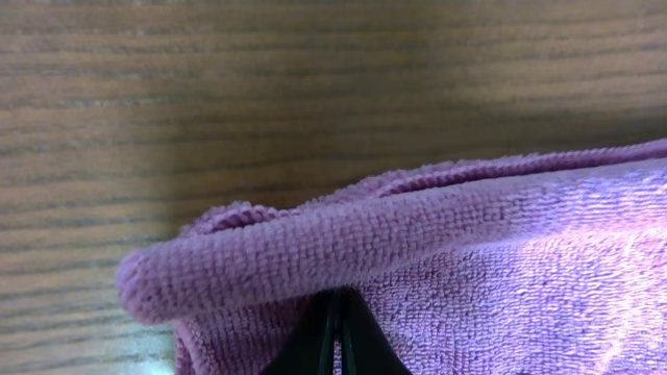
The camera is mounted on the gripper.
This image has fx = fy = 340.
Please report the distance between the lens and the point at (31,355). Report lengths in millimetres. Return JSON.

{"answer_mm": 86}

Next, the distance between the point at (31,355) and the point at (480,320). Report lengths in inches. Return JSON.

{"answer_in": 4.6}

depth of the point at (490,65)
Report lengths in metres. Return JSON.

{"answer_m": 0.100}

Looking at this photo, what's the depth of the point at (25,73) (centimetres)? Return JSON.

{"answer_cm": 8.0}

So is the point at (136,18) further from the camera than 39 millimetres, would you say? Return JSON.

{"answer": true}

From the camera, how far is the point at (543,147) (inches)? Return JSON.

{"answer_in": 4.2}

